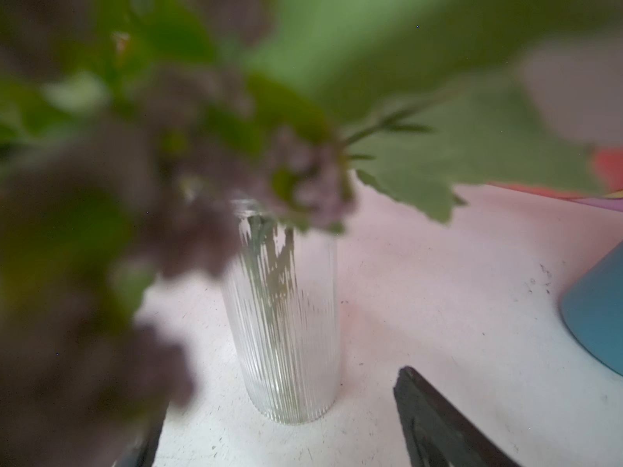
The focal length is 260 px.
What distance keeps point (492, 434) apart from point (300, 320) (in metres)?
0.180

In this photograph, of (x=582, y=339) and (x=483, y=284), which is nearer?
(x=582, y=339)

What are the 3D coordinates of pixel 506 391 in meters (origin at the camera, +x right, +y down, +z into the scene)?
(0.158, 0.121, 0.235)

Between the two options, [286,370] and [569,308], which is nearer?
[286,370]

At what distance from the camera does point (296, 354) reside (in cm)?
17.4

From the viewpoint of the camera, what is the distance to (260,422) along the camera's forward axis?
212mm

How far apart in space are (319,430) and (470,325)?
0.174 metres

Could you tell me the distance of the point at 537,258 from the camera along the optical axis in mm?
338

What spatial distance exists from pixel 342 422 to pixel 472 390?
111 mm

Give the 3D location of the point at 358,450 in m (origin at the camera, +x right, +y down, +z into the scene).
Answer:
(0.034, 0.153, 0.203)

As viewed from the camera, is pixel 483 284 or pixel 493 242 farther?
pixel 493 242

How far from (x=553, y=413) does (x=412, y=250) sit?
174 mm

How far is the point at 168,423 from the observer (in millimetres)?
207

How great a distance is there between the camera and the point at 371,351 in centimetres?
25.5

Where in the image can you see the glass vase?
(286,316)

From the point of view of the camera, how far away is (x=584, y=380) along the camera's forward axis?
0.245m

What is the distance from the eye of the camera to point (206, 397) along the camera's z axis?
0.730 feet

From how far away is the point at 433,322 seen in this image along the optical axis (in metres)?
0.277
